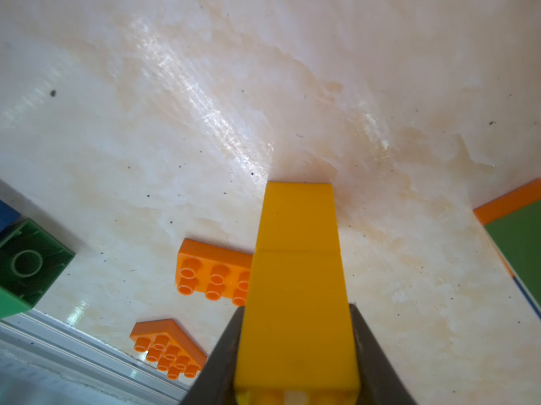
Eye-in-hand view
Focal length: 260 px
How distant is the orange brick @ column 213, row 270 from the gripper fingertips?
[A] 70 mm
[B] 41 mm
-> [A]
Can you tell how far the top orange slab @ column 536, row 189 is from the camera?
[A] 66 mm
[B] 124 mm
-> [B]
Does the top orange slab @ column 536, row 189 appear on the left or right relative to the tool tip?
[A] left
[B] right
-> [B]
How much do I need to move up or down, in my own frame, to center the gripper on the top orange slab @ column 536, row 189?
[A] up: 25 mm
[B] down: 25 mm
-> [A]
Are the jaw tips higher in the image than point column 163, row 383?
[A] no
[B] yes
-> [B]
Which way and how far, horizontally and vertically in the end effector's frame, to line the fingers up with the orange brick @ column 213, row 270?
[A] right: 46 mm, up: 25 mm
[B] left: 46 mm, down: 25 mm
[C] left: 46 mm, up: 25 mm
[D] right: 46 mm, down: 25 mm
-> [B]
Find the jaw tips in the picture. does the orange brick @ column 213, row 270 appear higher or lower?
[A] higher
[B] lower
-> [A]
